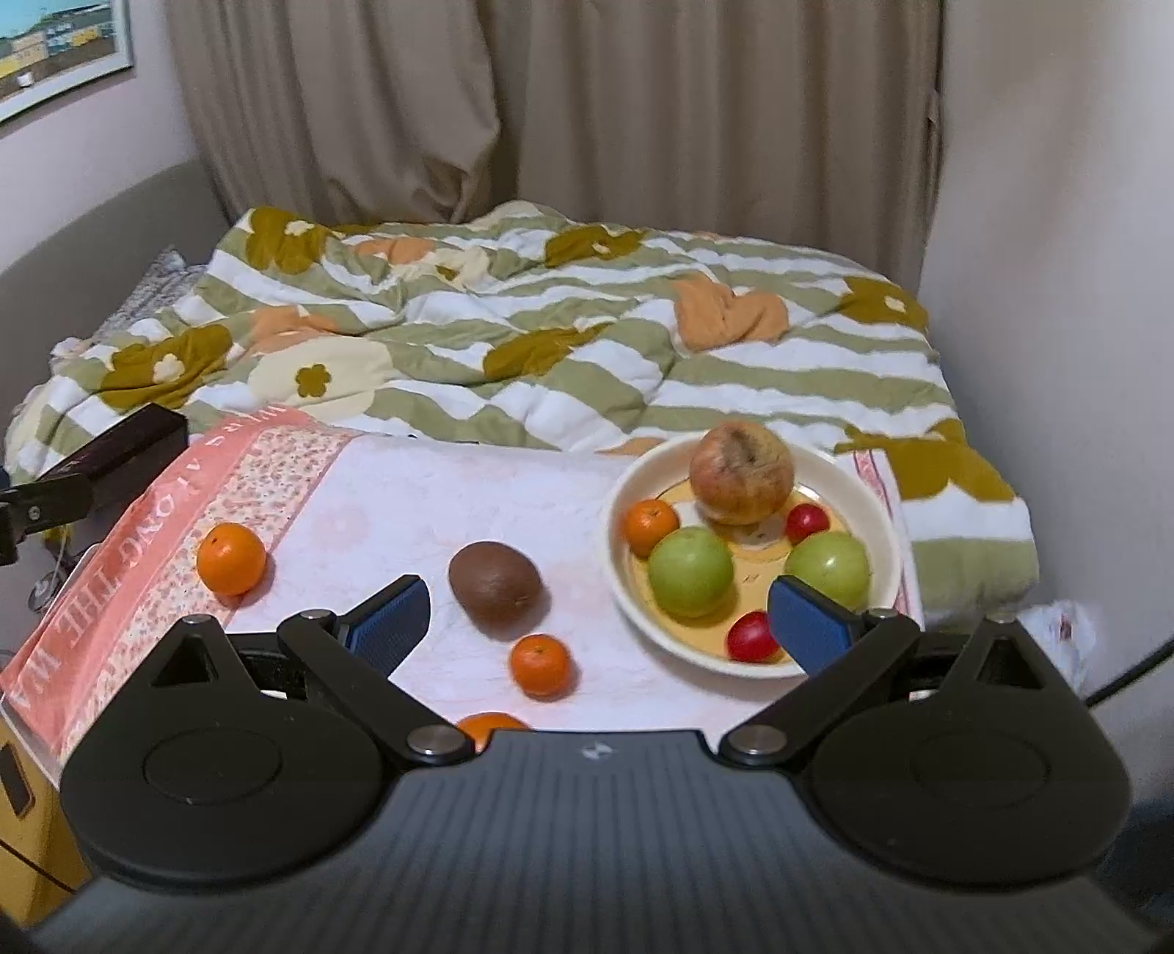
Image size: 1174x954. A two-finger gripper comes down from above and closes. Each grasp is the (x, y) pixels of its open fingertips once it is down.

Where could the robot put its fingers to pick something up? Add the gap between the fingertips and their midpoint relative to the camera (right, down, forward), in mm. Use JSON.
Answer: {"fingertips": [[437, 579], [555, 618]], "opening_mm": 86, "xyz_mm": [-64, 92, 337]}

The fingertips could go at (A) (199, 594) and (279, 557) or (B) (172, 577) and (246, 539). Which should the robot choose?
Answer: A

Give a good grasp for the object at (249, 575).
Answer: [[200, 595], [276, 542]]

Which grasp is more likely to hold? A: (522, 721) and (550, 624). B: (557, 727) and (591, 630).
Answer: A

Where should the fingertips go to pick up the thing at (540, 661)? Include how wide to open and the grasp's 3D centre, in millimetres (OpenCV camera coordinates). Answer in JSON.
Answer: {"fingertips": [[496, 671], [588, 671]], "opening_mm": 54, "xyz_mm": [-31, 127, 301]}

